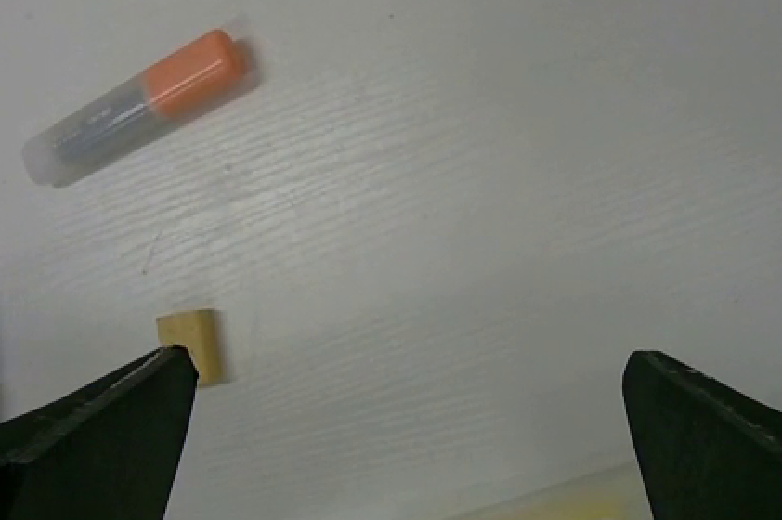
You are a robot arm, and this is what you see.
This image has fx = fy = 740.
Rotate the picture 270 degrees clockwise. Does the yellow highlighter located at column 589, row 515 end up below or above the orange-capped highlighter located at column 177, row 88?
Above.

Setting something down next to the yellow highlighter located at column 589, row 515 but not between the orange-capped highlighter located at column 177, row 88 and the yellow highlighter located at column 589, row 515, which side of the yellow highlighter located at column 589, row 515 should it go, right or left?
Right.

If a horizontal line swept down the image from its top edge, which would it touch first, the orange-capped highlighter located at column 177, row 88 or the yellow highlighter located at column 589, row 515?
The orange-capped highlighter.

